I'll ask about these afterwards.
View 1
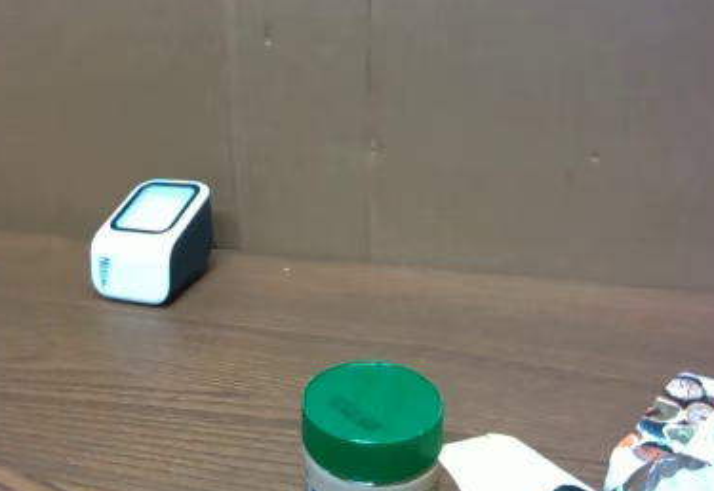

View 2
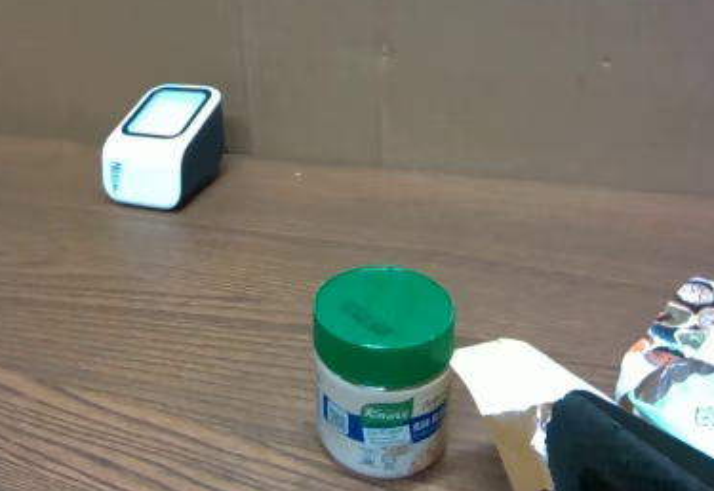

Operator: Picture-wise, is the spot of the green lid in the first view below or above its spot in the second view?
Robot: Below.
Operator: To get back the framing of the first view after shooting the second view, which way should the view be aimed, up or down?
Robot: Up.
